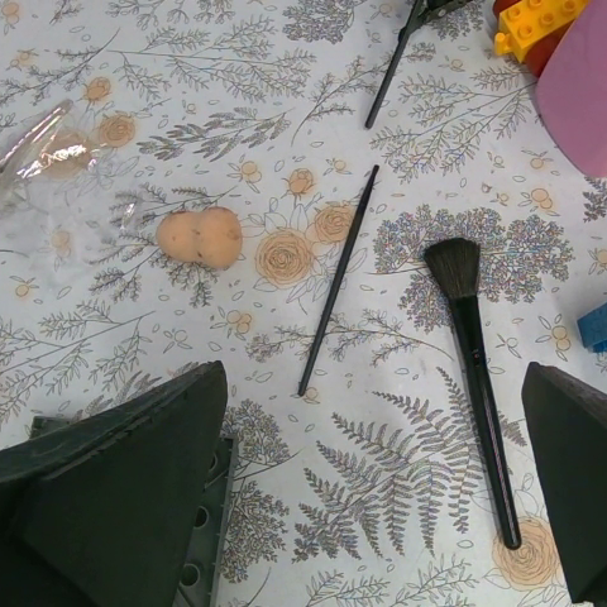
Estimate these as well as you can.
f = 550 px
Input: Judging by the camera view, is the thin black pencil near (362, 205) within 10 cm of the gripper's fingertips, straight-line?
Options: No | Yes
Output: No
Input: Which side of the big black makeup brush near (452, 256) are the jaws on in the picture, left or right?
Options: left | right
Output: left
